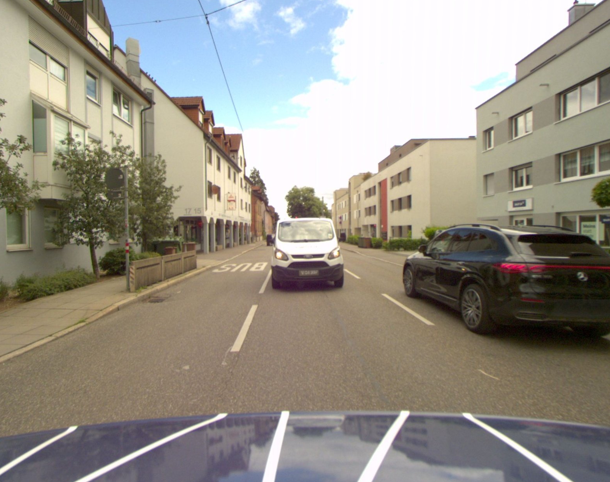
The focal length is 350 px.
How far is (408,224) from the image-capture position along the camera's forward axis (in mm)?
37007

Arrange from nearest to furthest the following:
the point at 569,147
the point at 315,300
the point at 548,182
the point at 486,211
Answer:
the point at 315,300
the point at 569,147
the point at 548,182
the point at 486,211

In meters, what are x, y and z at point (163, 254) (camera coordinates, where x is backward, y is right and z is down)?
(-17.89, -7.39, 0.69)

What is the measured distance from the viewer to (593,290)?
3851 mm

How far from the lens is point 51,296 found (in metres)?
8.22

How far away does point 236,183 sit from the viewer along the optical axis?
132ft

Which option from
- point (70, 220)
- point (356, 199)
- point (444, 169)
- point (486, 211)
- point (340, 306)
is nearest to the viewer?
point (340, 306)

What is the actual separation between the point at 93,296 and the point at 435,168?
93.8 ft

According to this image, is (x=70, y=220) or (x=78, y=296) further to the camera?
(x=70, y=220)

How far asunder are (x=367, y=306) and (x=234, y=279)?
646cm

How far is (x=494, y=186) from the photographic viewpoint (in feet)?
72.0

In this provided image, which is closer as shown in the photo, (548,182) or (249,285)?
(249,285)

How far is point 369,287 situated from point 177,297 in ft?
18.0

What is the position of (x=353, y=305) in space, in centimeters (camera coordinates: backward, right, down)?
(-803, 105, 145)

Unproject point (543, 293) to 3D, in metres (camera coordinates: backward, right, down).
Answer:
(-4.13, 2.65, 0.58)

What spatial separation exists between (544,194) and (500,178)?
3.79 metres

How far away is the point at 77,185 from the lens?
407 inches

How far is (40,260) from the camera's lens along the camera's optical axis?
34.6 feet

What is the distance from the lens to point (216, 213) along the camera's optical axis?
30069 millimetres

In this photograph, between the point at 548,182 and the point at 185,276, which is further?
the point at 548,182

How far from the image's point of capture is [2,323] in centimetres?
647

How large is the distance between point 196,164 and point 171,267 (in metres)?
16.2

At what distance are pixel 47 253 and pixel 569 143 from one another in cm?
2083
